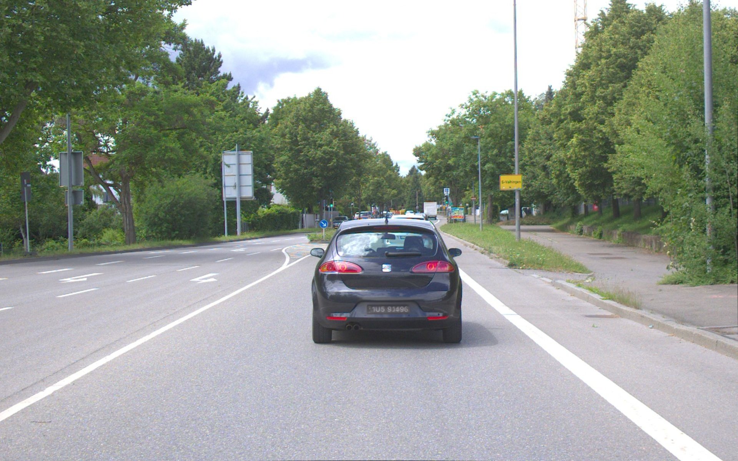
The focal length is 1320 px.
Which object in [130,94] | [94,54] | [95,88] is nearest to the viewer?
[94,54]

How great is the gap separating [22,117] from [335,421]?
128 ft

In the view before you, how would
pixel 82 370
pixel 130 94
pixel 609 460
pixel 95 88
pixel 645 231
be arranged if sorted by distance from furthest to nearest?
pixel 645 231
pixel 130 94
pixel 95 88
pixel 82 370
pixel 609 460

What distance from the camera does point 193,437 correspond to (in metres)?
9.19

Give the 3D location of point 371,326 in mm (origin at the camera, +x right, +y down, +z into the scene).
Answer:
(51, 1066, 14053)

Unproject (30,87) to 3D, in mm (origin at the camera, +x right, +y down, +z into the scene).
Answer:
(-11024, -4536, 43248)

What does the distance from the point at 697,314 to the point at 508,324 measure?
103 inches

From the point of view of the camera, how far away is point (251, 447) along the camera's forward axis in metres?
8.76

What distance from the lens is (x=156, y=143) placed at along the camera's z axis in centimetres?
6695

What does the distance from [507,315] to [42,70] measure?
26533 millimetres

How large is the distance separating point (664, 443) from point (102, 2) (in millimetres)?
36282

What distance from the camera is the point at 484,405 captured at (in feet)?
35.1

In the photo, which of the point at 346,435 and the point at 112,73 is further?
the point at 112,73

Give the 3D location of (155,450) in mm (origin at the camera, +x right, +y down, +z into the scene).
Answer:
(-1397, 1472, 8697)

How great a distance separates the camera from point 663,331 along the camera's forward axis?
17210mm

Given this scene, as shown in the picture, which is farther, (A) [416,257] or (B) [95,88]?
(B) [95,88]

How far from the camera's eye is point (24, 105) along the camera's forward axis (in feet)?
159

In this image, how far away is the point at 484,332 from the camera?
17173mm

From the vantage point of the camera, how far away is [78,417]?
995 cm

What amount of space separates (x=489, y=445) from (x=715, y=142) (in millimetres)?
16460

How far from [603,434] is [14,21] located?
35.8 meters

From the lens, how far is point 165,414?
33.2 ft
